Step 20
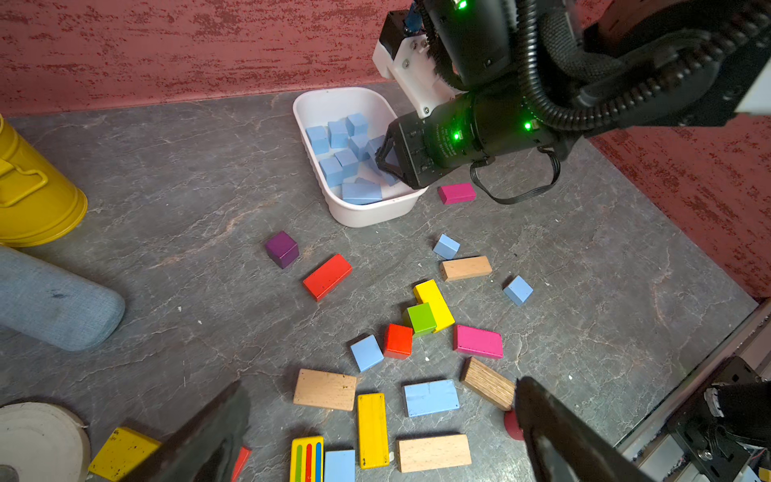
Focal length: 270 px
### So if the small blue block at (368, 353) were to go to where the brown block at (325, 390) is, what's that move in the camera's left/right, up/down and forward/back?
4.1 centimetres left / 1.9 centimetres down / 3.9 centimetres back

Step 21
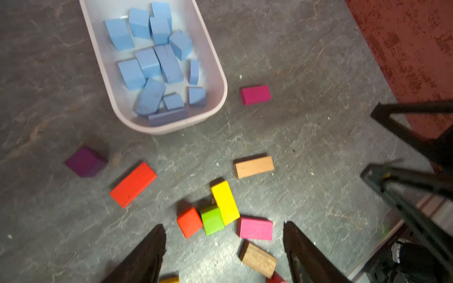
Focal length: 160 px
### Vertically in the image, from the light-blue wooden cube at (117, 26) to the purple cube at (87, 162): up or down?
down

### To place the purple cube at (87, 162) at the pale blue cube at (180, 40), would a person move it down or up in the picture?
up

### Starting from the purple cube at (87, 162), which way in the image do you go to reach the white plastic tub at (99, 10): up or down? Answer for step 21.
up

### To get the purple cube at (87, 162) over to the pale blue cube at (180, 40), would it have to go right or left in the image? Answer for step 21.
right

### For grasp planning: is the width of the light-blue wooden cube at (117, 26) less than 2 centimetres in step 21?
nope

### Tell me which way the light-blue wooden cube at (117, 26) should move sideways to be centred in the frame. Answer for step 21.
right

